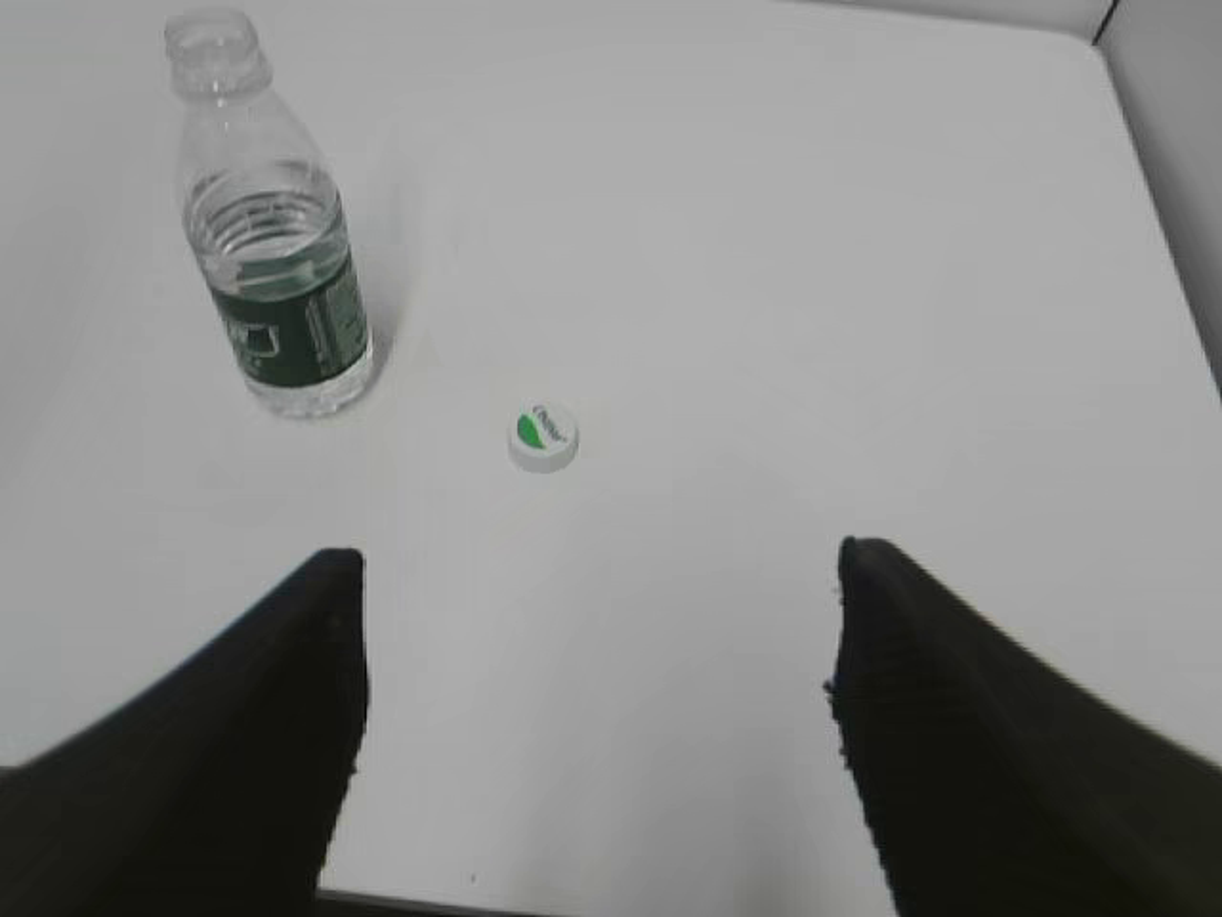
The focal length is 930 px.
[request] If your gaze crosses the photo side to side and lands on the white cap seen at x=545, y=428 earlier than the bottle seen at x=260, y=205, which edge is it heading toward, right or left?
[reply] Left.
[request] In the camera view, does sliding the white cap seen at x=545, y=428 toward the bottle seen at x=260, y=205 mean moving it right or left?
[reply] Left.
